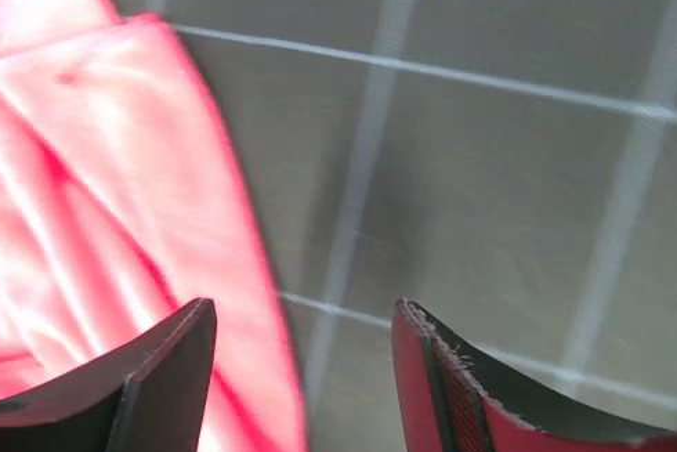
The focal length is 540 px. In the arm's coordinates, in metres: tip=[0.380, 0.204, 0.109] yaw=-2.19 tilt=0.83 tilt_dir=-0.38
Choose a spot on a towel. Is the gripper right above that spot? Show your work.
Towel: pixel (111, 214)
Where the gripper would land: (357, 275)
Gap right in the picture ≈ -0.116 m
Gap up in the picture ≈ 0.025 m
Picture right, in the arm's axes = (cos(yaw), sin(yaw)) = (cos(-2.19), sin(-2.19)) = (-0.580, -0.814)
Picture up, in the arm's axes = (-sin(yaw), cos(yaw)) = (0.814, -0.580)
Move = gap right · picture right + gap up · picture up = -0.116 · (-0.580, -0.814) + 0.025 · (0.814, -0.580) = (0.088, 0.080) m
New position = tip + move = (0.380, 0.204) + (0.088, 0.080) = (0.468, 0.284) m
Distance to move = √(0.088² + 0.080²) = 0.119 m
Lined up (within 0.02 m)? 0.119 ≥ 0.02, so no
